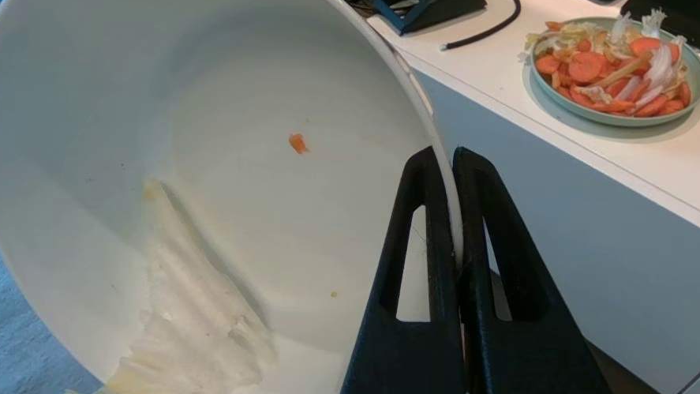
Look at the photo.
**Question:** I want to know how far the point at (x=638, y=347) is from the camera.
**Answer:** 0.603 m

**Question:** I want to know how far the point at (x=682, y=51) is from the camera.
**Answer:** 0.555 m

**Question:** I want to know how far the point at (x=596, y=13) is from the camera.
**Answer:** 0.656 m

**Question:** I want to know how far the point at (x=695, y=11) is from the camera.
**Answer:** 0.602 m

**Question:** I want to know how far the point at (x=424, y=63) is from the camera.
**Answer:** 0.627 m

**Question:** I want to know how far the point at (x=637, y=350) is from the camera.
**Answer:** 0.608 m

